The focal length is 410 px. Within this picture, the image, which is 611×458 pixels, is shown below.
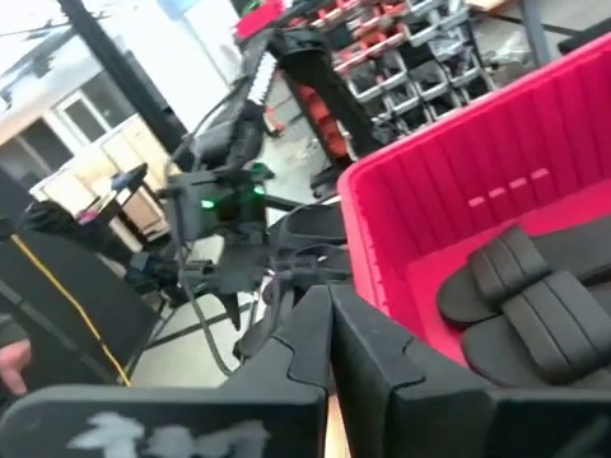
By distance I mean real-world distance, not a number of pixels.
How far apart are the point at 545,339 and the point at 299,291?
414mm

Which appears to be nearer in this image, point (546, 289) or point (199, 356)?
point (546, 289)

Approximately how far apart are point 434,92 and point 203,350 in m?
2.07

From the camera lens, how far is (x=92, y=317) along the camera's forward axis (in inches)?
106.06

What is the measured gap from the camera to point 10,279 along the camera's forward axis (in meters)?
2.32

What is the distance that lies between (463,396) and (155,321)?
337.0 centimetres

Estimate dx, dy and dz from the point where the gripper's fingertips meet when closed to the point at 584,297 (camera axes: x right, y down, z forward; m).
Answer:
(0.284, 0.051, 0.328)

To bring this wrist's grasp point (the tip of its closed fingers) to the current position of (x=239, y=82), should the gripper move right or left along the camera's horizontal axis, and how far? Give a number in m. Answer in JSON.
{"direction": "left", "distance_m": 0.095}

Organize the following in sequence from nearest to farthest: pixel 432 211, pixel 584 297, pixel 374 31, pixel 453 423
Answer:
pixel 453 423
pixel 584 297
pixel 432 211
pixel 374 31

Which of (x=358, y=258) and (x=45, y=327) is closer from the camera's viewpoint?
(x=358, y=258)

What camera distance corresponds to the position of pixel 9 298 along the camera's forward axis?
2289mm

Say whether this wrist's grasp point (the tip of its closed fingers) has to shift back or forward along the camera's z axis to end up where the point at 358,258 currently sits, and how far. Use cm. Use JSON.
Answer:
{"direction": "forward", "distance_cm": 34.2}

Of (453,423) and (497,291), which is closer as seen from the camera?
(453,423)

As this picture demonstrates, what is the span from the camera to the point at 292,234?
2.787 feet

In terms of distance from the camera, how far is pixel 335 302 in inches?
3.61

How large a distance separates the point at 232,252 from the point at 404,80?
2.20m

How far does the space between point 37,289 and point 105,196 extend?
1.11 m

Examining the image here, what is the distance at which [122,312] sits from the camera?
2.90 meters

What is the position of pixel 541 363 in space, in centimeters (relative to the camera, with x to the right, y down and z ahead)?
(23.9, 13.6, 42.5)

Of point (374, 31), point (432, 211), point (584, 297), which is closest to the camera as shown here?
point (584, 297)

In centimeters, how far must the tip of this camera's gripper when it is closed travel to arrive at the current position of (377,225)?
48.7

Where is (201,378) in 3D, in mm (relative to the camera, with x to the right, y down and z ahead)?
(-589, 847, 2299)

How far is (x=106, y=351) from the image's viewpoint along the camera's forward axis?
8.907 ft

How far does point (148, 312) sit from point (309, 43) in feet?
9.44

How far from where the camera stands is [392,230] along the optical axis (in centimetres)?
64.0

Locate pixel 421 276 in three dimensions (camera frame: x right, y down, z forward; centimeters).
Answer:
(18.2, 7.5, 65.7)

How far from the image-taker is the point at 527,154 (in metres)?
0.60
